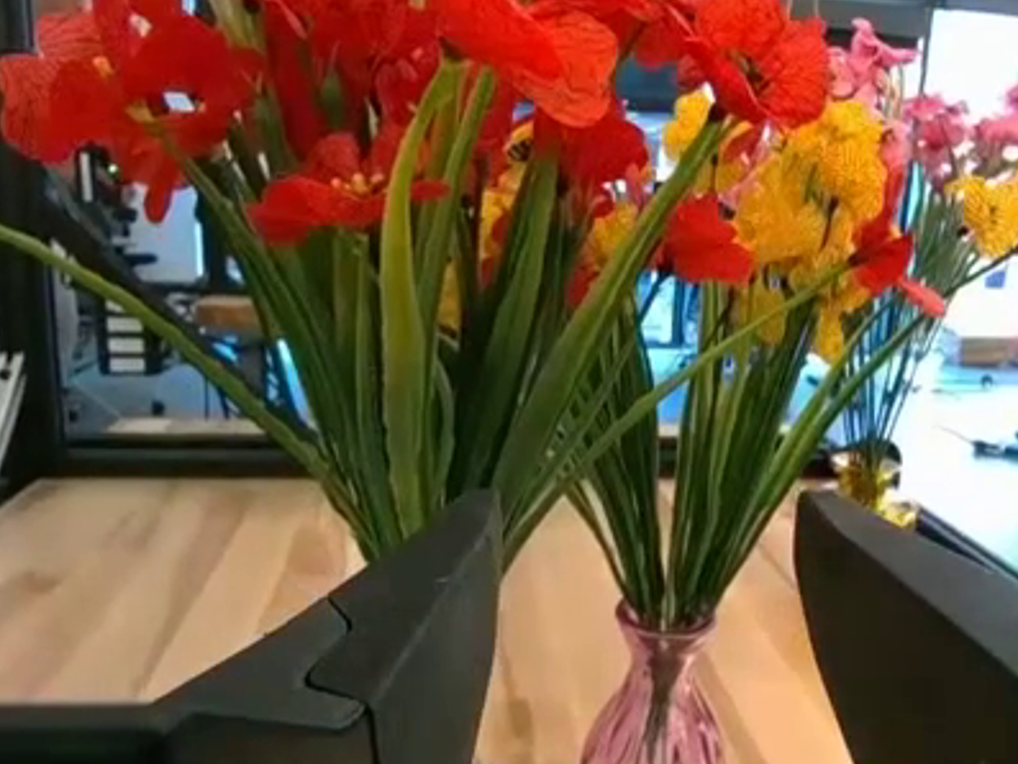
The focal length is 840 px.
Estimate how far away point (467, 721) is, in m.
0.085
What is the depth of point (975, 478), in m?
3.677
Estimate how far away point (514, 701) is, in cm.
44.0
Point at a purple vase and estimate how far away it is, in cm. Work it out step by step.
Position in the image: (655, 762)
Edges: (591, 733), (719, 733)
Span in pixels = 719 − 591 = 128 px
Actual span ≈ 4.8 cm
Distance = focal length × actual span / span in pixels = 840 × 4.8 / 128 = 31.5 cm
